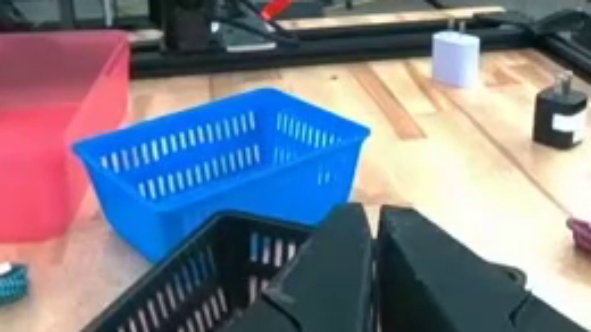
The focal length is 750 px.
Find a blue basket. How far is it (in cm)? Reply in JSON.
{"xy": [269, 135], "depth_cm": 53.4}
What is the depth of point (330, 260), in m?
0.09
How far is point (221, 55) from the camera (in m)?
0.75
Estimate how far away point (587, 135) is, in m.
0.59
